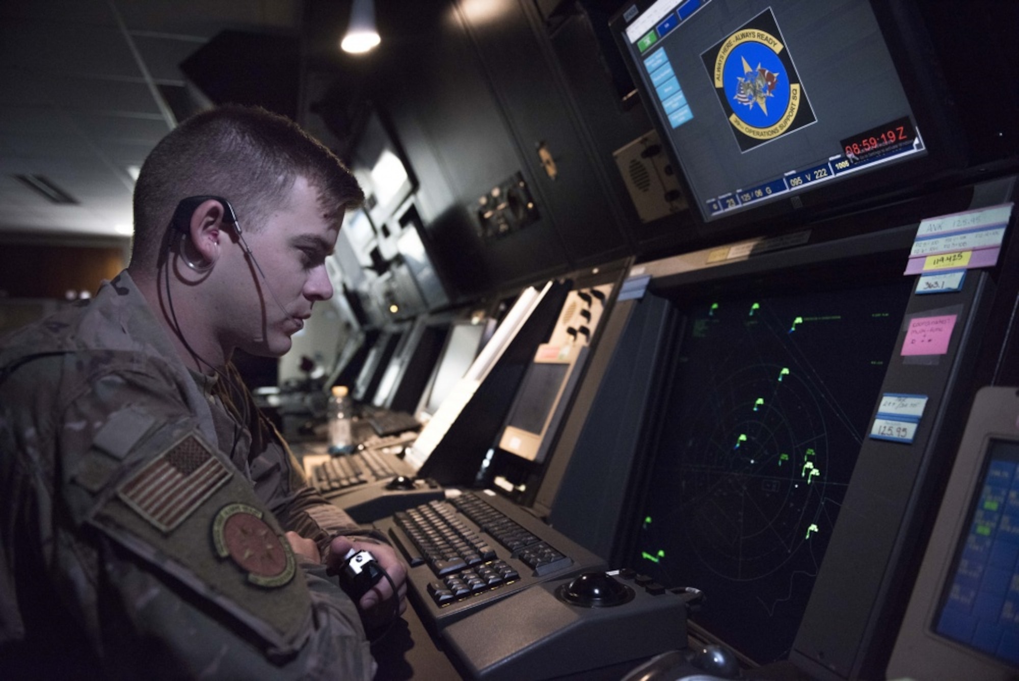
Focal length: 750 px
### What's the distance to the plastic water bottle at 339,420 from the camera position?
roughly 215.4 centimeters

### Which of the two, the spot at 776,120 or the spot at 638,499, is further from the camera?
the spot at 638,499

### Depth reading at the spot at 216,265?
roughly 79.5 centimeters

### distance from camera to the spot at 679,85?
roughly 90.0 centimeters

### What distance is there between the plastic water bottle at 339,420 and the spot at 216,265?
roughly 140.5 centimeters

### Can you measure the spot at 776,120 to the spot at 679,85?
roughly 13.6 centimeters

